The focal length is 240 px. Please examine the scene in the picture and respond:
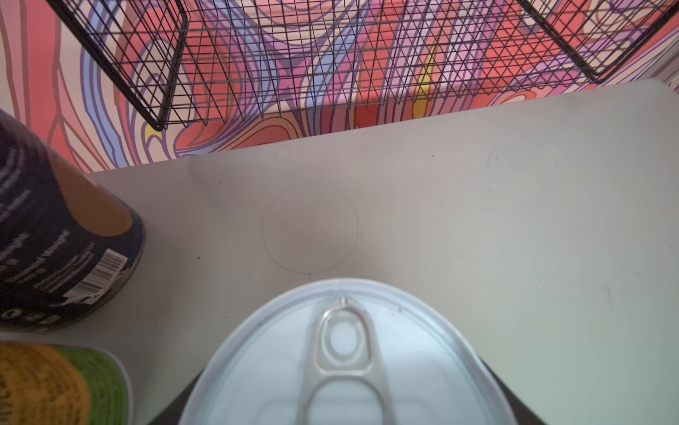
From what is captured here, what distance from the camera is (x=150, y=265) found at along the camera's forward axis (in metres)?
0.135

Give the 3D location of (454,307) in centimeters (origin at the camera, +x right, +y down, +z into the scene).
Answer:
(6.1, 4.9, 12.7)

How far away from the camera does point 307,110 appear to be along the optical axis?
15.40 inches

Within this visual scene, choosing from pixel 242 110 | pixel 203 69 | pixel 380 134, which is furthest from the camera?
pixel 242 110

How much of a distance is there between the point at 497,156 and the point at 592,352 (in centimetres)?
12.1

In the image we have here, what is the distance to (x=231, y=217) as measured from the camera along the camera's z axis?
0.150 meters

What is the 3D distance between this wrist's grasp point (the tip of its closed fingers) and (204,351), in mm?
71

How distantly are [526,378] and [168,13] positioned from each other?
1.385 ft

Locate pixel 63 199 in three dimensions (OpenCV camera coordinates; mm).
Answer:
(-115, -4, 97)

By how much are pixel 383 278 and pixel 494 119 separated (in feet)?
0.529

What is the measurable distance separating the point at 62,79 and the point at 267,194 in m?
0.349

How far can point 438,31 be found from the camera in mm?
335

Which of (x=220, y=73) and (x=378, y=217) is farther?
(x=220, y=73)

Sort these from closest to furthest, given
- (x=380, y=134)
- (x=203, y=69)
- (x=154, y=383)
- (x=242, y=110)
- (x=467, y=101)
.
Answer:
(x=154, y=383), (x=380, y=134), (x=203, y=69), (x=242, y=110), (x=467, y=101)

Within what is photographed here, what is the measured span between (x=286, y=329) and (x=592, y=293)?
0.168 meters

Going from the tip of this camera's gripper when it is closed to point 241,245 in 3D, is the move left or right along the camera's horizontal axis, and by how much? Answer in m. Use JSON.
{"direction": "left", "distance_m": 0.059}

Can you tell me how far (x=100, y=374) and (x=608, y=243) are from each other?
0.273 metres

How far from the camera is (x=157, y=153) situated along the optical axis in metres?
0.395

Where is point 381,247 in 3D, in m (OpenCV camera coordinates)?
(0.024, 0.022, 0.143)

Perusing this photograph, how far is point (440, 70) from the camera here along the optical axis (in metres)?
0.383

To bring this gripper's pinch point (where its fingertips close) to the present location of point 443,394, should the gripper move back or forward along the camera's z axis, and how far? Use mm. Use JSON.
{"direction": "back", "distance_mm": 38}

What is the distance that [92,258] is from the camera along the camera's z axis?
0.110m

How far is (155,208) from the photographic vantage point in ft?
0.501

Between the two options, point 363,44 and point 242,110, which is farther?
point 242,110

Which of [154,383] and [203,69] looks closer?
[154,383]

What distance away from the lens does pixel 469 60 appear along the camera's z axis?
378 millimetres

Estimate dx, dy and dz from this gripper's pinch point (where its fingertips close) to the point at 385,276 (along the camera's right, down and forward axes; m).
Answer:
(0.025, -0.015, 0.040)
